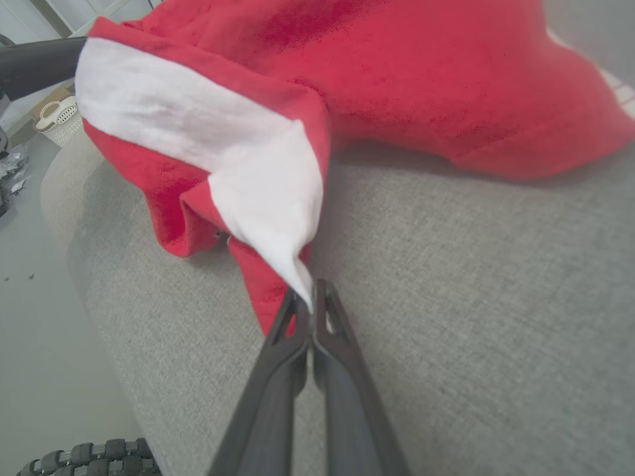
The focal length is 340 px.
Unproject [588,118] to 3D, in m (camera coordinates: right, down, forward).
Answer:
(0.081, -0.036, 0.103)

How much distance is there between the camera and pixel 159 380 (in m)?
0.153

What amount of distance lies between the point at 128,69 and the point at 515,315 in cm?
17.2

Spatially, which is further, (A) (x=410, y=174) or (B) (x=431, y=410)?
(A) (x=410, y=174)

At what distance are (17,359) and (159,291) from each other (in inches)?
34.84

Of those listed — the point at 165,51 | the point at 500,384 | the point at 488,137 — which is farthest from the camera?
the point at 165,51

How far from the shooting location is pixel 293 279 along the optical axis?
0.341 ft

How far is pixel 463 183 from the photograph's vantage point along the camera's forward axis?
0.131 meters

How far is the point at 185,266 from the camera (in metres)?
0.188

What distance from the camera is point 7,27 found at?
158.6cm

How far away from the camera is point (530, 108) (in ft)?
0.351

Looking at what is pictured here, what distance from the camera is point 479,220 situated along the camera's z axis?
4.75 inches

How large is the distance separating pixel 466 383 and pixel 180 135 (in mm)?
137

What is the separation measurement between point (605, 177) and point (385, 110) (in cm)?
7.4

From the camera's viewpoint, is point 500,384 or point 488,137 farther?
point 488,137

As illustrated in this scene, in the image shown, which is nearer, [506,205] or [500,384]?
[500,384]

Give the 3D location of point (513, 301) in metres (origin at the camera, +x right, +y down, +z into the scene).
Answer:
(0.059, 0.019, 0.102)

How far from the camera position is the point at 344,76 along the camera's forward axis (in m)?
0.127

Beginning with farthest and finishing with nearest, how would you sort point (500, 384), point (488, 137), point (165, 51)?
1. point (165, 51)
2. point (488, 137)
3. point (500, 384)

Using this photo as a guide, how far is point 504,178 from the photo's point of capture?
12.5 cm

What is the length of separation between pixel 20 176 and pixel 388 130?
5.984ft

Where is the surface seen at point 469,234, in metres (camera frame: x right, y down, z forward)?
(0.053, -0.001, 0.119)

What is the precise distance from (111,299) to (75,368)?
64.1cm
